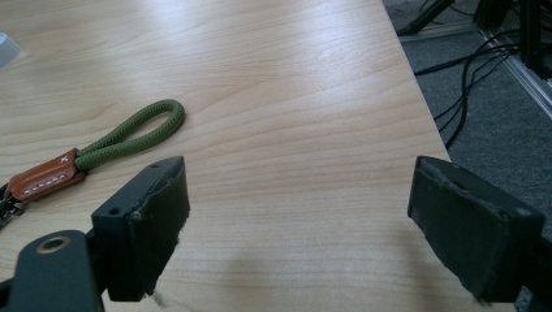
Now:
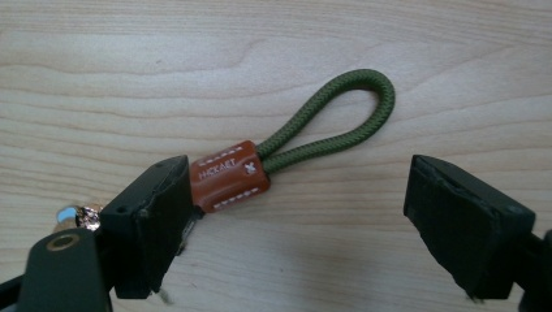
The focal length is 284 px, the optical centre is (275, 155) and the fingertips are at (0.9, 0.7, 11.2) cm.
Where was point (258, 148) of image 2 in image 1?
[79, 151]
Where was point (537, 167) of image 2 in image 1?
[290, 139]
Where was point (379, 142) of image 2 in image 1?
[173, 143]
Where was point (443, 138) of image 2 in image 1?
[220, 133]
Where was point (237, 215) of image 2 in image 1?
[47, 210]
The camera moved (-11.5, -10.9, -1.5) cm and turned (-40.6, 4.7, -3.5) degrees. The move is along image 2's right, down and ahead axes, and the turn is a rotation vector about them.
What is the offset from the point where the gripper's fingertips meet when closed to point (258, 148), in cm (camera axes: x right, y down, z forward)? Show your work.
Same point in image 1: (79, 151)
Lens distortion: small
Corrected for the turn = (79, 151) rotated by (40.6, -4.7, 3.5) degrees = (-34, -129)
Disparity in x = -34 − 258 = -292 px
Pixels from centre = -34 − 275 = -309 px
Depth = (focal length × move right − pixels from centre × move ahead) ÷ disparity = (284 × (-11.5) − (-309) × (-1.5)) ÷ (-292) = (-3266 − 463.5) ÷ (-292) = -3729.5 ÷ (-292) = 12.8 cm
Right of the camera = (x − centre x) × depth ÷ focal length = (258 − 275) × 12.8 ÷ 284 = -0.8 cm
Down from the camera = (y − centre y) × depth ÷ focal length = (148 − 155) × 12.8 ÷ 284 = -0.3 cm
Offset = (right, down, depth) − fingertips = (-0.8, -0.3, 12.8) − (0.9, 0.7, 11.2) = (-1.7, -1.0, 1.6) cm
Between the fingers? no
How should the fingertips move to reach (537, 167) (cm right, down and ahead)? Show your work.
Same point in image 1: (290, 139)
Lens distortion: small
Corrected for the turn = (290, 139) rotated by (40.6, -4.7, 3.5) degrees = (276, -117)
Disparity in y = -117 − 167 = -284 px
Pixels from centre = -117 − 155 = -272 px
Depth = (focal length × move down − pixels from centre × move ahead) ÷ disparity = (284 × (-10.9) − (-272) × (-1.5)) ÷ (-284) = (-3095.6 − 408) ÷ (-284) = -3503.6 ÷ (-284) = 12.3 cm
Right of the camera = (x − centre x) × depth ÷ focal length = (537 − 275) × 12.3 ÷ 284 = 11.3 cm
Down from the camera = (y − centre y) × depth ÷ focal length = (167 − 155) × 12.3 ÷ 284 = 0.5 cm
Offset = (right, down, depth) − fingertips = (11.3, 0.5, 12.3) − (0.9, 0.7, 11.2) = (10.4, -0.2, 1.1) cm
Between the fingers? no
